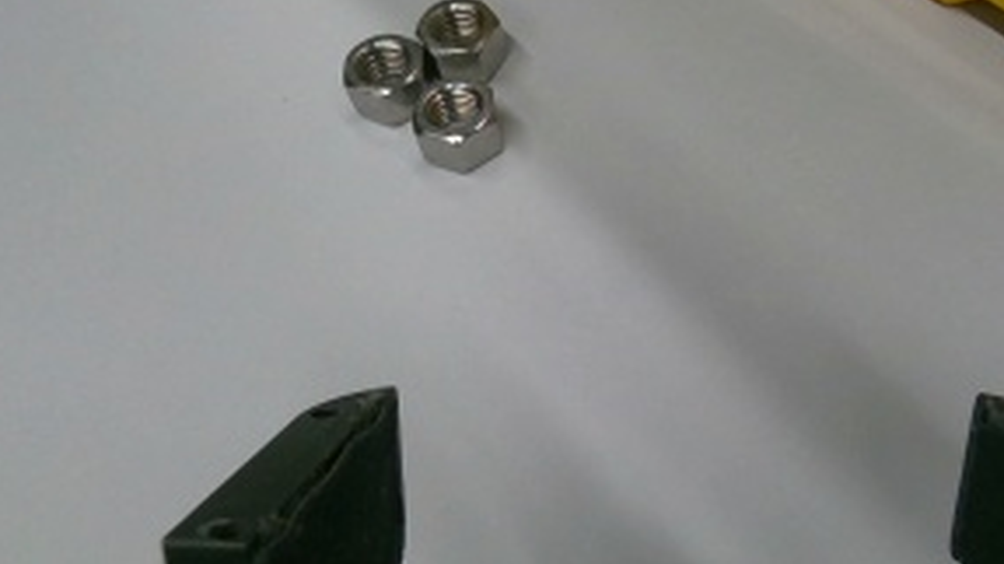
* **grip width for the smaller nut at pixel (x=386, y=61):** 2.0 centimeters.
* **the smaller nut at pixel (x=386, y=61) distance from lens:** 20.5 centimeters.
